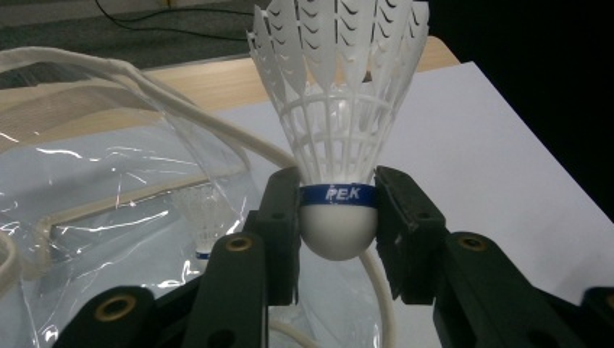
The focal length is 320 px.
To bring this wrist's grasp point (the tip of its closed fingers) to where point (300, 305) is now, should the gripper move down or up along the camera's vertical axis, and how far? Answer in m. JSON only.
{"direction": "down", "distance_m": 0.126}

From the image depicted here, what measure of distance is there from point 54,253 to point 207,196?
0.468 ft

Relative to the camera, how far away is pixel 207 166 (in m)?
0.359

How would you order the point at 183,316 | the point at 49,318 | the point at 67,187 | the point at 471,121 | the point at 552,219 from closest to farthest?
the point at 183,316
the point at 49,318
the point at 67,187
the point at 552,219
the point at 471,121

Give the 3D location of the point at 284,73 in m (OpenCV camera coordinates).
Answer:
(-0.007, -0.030, 0.093)

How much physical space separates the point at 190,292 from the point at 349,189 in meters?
0.050

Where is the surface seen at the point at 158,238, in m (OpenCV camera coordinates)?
(-0.150, 0.065, 0.316)

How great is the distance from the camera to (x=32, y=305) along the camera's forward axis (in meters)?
0.267

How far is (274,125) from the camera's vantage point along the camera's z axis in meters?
0.418

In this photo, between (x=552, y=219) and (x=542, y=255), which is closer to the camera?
(x=542, y=255)

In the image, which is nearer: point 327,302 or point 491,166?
point 327,302

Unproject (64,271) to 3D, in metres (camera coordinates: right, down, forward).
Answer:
(-0.220, 0.088, 0.282)

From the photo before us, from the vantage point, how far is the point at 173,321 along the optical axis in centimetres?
6.5

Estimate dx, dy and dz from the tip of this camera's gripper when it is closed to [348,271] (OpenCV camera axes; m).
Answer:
(0.036, 0.102, 0.238)

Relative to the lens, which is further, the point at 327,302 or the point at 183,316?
the point at 327,302

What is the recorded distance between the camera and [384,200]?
92mm

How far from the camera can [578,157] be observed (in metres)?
0.642

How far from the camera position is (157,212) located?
1.070 feet

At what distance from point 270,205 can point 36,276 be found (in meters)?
0.298

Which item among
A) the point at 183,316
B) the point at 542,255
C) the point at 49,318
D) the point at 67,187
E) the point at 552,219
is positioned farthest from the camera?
the point at 552,219

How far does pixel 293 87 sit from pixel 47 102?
251 millimetres

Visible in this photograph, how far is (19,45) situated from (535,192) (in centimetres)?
160.0

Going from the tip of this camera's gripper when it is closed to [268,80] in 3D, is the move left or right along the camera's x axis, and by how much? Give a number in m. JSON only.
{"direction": "left", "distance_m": 0.022}

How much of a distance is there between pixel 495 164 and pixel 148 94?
504 millimetres

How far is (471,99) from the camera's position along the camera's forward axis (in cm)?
56.0

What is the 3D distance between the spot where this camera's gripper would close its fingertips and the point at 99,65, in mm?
179

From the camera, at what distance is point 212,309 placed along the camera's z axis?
5.3cm
